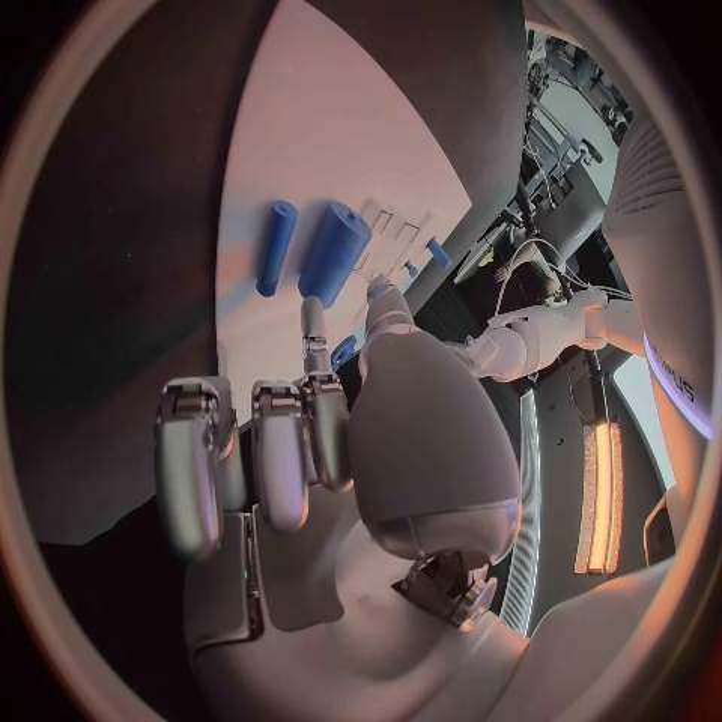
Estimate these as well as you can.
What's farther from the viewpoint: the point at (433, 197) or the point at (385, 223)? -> the point at (433, 197)
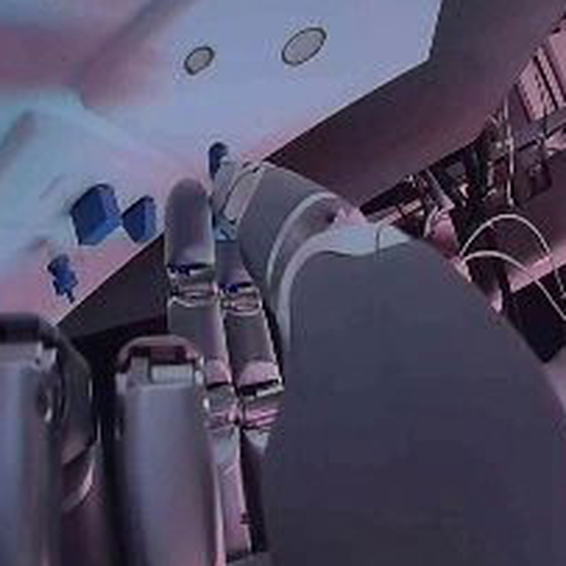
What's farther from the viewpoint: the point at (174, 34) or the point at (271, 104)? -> the point at (271, 104)
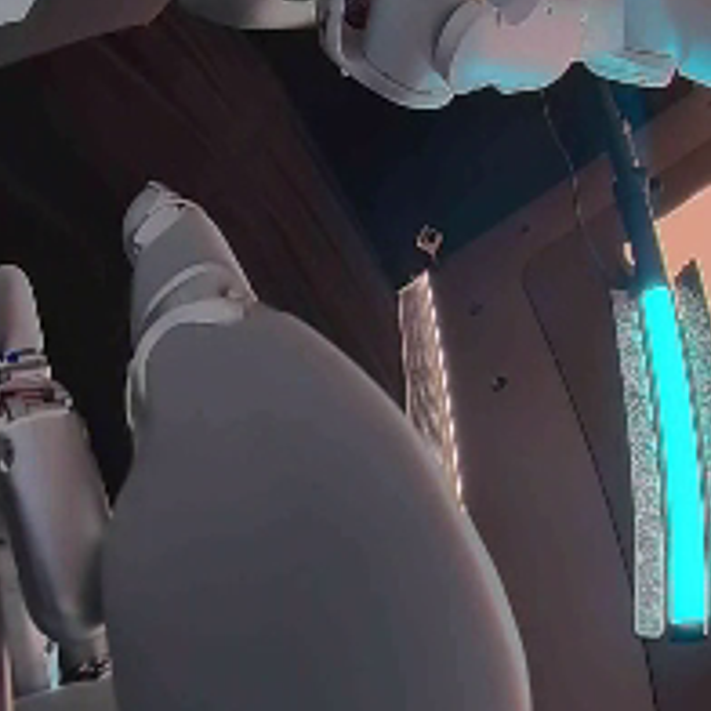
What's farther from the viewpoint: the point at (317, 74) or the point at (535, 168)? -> the point at (535, 168)
